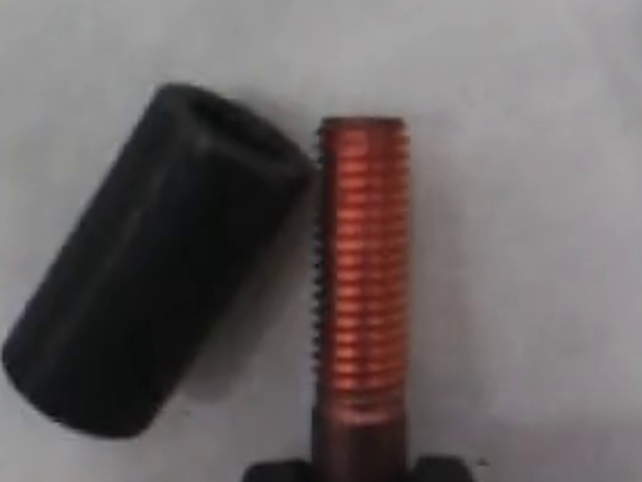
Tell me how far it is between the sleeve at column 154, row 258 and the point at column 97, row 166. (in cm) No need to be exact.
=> 2 cm.
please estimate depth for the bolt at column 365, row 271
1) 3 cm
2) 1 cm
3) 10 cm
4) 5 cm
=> 3
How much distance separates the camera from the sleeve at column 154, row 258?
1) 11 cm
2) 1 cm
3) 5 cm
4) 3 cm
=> 1
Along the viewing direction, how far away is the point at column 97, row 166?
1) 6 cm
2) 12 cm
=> 2
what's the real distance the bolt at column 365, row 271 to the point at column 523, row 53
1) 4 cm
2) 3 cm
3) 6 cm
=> 2
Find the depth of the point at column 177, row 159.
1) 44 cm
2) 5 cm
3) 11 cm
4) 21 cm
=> 3
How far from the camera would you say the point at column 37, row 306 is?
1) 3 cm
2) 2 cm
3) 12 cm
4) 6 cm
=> 3
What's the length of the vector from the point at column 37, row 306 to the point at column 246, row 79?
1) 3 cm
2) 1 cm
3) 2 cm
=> 1
